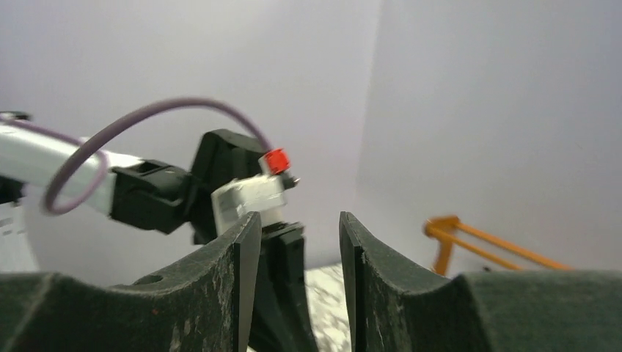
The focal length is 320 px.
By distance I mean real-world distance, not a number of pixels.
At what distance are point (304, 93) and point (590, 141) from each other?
0.617 m

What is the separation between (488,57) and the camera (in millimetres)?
663

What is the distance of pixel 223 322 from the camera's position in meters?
0.085

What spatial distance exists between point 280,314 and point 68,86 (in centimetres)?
64.2

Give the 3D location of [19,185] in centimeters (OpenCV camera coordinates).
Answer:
(-37.9, 0.9, 40.7)

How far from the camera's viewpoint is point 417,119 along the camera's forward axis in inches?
32.72

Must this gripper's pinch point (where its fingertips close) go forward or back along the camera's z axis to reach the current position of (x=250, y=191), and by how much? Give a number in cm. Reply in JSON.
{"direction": "forward", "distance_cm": 8.3}

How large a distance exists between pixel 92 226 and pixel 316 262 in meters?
0.636

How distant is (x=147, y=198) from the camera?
1.057 feet

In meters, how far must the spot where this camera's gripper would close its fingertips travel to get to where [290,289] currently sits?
0.148

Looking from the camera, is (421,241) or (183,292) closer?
(183,292)

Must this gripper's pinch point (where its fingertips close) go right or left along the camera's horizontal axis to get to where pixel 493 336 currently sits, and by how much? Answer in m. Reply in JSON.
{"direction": "right", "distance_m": 0.023}

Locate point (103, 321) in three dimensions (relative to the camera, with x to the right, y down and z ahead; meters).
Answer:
(-0.028, 0.020, 0.043)

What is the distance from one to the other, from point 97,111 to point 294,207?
0.542 metres

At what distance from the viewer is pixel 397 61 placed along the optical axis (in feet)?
2.889

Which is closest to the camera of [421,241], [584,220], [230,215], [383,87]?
[230,215]

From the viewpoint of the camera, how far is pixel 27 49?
576 millimetres

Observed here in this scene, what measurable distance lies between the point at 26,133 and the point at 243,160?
250 mm

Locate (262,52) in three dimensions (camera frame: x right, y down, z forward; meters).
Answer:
(-0.123, -0.309, 0.781)

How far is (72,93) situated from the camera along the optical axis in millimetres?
623

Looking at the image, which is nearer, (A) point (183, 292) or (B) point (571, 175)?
(A) point (183, 292)

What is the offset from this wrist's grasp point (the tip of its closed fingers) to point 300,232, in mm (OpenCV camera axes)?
(-6, 30, 138)

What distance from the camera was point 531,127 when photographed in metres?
0.600

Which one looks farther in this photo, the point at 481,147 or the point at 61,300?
the point at 481,147

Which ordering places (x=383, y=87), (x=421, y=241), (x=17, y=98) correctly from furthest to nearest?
(x=383, y=87) > (x=421, y=241) > (x=17, y=98)

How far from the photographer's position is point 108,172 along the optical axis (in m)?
0.325

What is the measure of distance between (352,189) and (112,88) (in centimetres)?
70.9
